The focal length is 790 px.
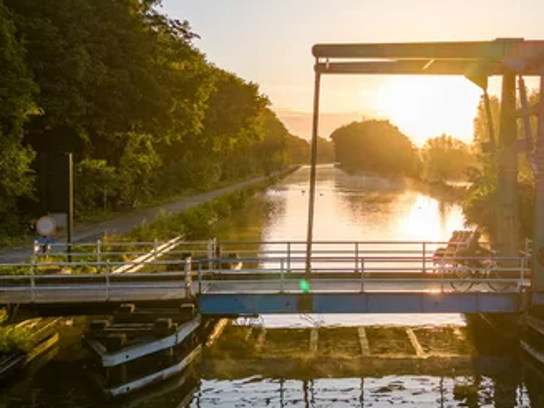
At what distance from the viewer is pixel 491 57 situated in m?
22.1

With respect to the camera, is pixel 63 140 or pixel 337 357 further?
pixel 63 140

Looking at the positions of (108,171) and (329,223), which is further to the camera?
(329,223)

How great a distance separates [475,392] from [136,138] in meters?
47.1

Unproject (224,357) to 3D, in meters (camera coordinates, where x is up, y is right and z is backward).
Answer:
(-4.63, -1.40, -24.10)

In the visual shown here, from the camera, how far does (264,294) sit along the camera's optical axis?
23.0 metres

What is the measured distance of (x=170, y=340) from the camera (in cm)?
2082

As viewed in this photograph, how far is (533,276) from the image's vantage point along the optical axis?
22.6m

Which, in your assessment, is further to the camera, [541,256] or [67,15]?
[67,15]

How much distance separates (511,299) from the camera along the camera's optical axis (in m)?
23.0

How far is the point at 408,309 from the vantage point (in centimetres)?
2260

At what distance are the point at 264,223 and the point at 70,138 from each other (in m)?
39.4

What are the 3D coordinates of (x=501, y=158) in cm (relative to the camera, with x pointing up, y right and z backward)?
(140, 705, -2355)

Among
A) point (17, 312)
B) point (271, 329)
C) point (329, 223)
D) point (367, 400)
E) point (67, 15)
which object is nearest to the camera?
point (367, 400)

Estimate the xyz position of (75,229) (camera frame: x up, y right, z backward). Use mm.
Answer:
(-1563, -11953, -49869)

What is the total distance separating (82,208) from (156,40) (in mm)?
14722

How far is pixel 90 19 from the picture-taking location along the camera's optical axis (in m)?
53.0

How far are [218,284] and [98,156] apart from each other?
3783 cm

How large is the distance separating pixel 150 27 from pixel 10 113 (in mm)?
25556

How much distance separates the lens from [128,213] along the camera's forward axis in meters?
64.2

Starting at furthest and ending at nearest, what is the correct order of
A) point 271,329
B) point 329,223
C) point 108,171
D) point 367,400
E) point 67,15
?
1. point 329,223
2. point 108,171
3. point 67,15
4. point 271,329
5. point 367,400

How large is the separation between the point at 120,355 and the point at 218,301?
13.4ft

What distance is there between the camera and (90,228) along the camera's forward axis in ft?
168
